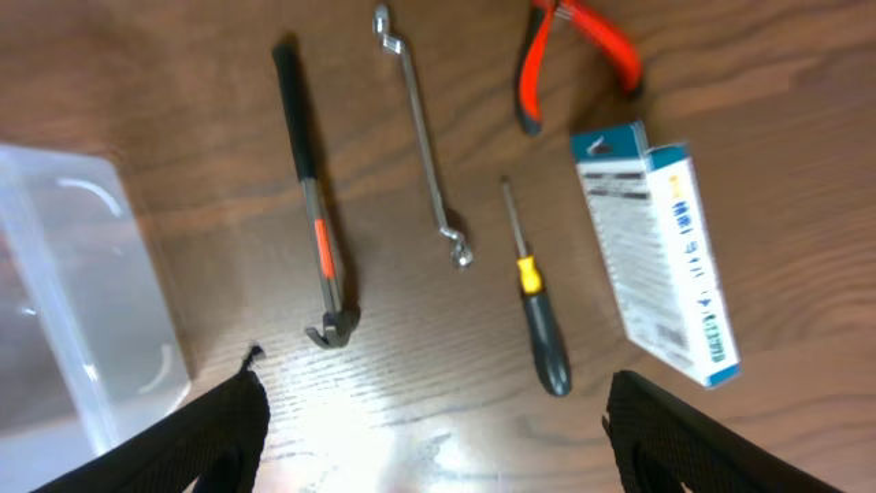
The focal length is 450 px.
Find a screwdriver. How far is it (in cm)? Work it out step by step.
Location: (549, 349)
Endpoints: (505, 176), (559, 394)
Size in the image = √((559 − 505)² + (394 − 176)²) = 225 px
Real size ≈ 15.0 cm
Depth = focal length × real size ÷ size in the image = 450 × 15.0 ÷ 225 = 30.0 cm
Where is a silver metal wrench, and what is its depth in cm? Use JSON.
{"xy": [393, 45], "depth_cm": 26.9}
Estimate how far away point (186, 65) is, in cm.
26.8
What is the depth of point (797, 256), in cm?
31.1
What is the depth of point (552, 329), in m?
0.293
